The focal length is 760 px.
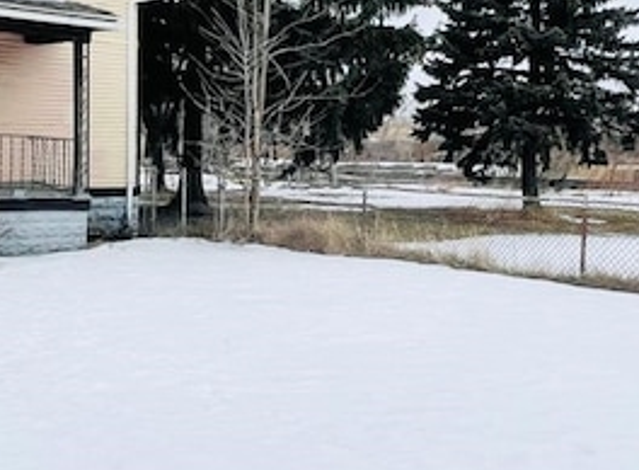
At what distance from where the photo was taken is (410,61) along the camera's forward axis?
17.2 m

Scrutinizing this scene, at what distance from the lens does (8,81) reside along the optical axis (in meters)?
12.1

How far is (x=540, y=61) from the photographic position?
21.2 metres

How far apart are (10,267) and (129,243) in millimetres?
2843

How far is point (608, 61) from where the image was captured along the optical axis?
20.8 m

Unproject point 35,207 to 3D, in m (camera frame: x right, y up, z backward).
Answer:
(-4.18, 0.40, -10.89)

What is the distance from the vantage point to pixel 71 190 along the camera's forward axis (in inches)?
465

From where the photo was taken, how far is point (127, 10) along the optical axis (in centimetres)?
1327

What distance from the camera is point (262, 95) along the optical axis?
43.7 feet

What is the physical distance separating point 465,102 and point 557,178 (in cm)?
1238

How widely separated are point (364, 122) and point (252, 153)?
195 inches

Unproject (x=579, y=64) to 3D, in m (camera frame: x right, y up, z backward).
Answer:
(7.00, 4.66, -21.08)

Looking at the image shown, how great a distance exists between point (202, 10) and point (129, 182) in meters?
4.38

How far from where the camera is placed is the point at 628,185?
31.0 meters

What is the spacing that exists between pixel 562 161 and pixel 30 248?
3006cm

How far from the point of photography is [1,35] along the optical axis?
11.9 m

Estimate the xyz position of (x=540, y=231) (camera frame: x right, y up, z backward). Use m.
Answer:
(5.07, 0.12, -18.28)
